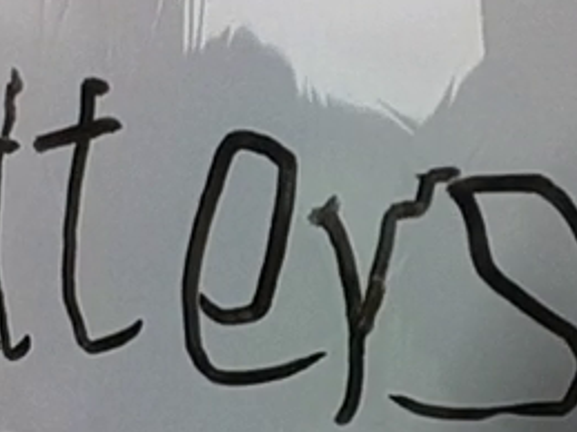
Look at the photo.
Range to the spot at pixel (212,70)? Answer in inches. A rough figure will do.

5

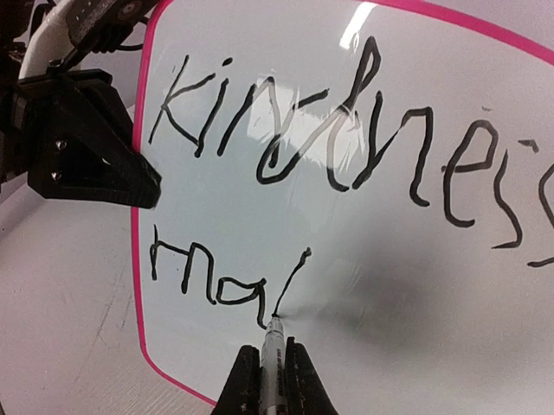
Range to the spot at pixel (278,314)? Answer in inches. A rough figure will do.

6

